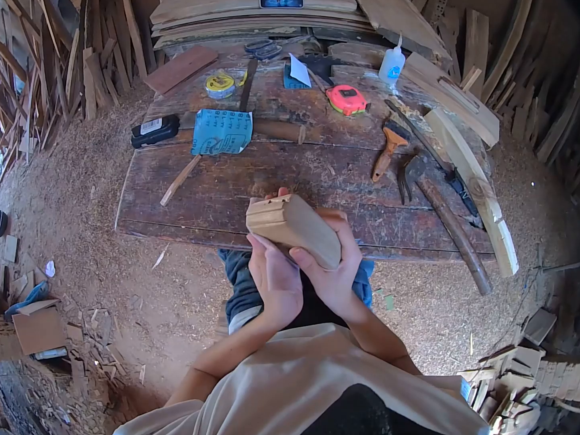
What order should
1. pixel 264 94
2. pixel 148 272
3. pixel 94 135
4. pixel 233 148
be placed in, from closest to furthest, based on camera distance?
pixel 233 148 → pixel 264 94 → pixel 148 272 → pixel 94 135

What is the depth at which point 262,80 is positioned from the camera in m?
0.47

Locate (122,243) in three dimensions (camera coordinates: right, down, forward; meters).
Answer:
(-0.976, 0.152, 1.184)

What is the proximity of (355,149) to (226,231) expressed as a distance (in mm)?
272

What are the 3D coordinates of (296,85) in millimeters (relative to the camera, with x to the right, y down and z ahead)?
(21, -280, 470)

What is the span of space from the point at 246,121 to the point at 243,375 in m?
0.40

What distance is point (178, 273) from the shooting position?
119.0 cm

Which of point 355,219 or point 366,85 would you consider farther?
point 366,85

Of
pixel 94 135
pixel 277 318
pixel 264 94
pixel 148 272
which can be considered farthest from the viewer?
pixel 94 135

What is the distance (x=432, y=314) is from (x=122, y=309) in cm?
181.7

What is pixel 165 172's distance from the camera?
396 mm

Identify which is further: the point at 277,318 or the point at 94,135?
the point at 94,135

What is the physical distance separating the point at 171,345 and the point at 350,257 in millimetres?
1244

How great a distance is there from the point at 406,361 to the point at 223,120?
1.795 feet

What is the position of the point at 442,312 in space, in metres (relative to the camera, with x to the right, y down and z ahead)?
(0.950, 0.560, 1.200)

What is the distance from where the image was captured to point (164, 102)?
17.50 inches

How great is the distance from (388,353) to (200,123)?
51.7cm

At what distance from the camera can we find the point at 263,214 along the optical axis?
24.3 centimetres

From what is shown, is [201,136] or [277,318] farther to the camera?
[201,136]

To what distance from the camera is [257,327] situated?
0.30 metres

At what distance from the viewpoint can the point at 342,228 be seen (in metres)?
0.27

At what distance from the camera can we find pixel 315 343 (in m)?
0.39

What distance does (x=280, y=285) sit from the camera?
25.2 centimetres
